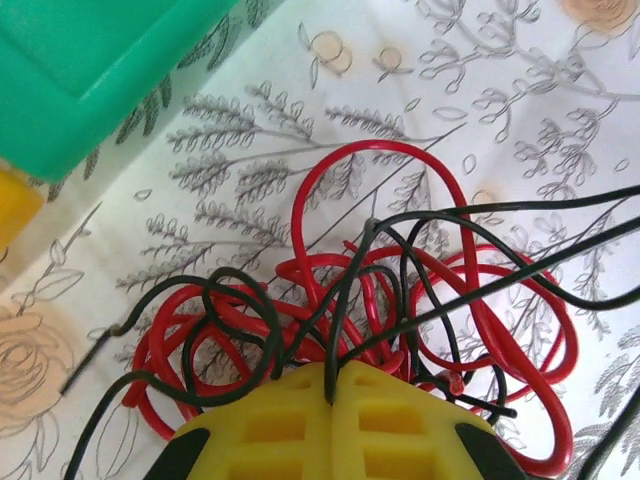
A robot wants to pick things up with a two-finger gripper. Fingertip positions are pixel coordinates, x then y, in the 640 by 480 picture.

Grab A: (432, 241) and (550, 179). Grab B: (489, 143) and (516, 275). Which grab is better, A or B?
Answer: B

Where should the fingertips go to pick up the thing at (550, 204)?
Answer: [[492, 167], [503, 251]]

